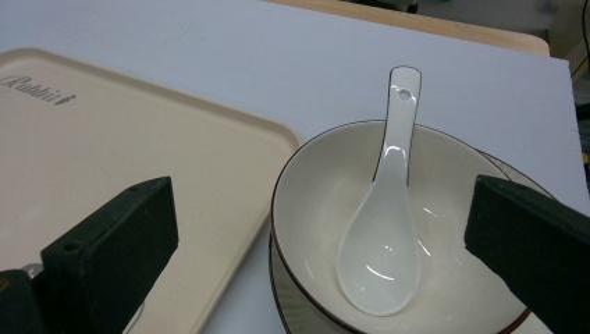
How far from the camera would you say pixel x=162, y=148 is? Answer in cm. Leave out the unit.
25.6

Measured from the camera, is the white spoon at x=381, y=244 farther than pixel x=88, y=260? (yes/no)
Yes

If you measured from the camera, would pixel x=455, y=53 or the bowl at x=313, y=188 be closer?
bowl at x=313, y=188

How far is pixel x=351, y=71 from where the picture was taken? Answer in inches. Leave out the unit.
12.7

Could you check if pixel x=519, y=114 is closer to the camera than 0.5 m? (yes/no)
Yes

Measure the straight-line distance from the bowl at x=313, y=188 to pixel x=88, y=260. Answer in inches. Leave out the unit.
4.9

